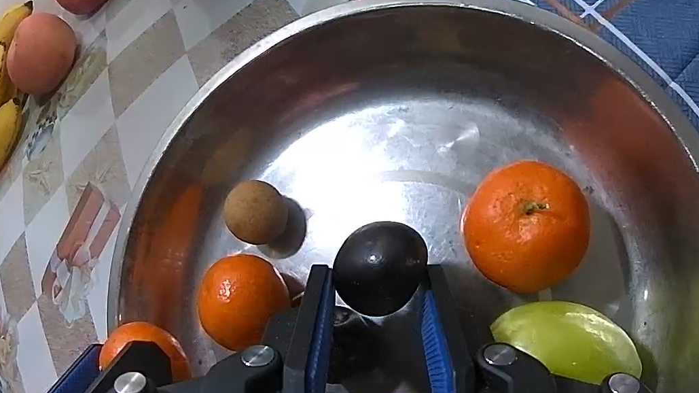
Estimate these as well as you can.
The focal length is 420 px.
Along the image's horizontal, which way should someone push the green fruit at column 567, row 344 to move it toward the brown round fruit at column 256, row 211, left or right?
Left
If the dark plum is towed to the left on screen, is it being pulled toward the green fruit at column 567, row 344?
No
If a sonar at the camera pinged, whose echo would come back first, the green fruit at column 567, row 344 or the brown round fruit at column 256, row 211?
The green fruit
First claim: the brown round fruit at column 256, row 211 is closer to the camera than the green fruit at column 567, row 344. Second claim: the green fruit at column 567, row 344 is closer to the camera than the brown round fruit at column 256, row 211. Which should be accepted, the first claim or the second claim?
The second claim
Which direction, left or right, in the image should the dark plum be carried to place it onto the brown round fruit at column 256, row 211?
Left
